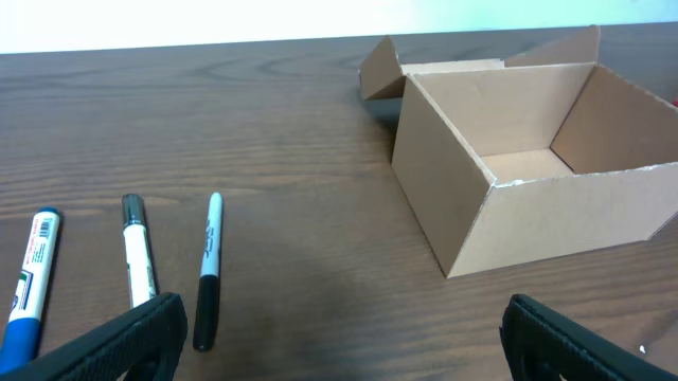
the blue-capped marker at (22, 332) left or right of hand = Left
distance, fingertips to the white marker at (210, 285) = 17.2 cm
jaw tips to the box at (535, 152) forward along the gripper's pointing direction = 28.8 cm
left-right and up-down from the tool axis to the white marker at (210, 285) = Left by 9.0 cm; down by 9.1 cm
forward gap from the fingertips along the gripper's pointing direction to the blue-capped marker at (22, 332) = 7.6 cm
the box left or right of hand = Right
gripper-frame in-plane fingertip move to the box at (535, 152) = Right by 21.5 cm; down by 5.6 cm
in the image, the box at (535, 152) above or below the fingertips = Above
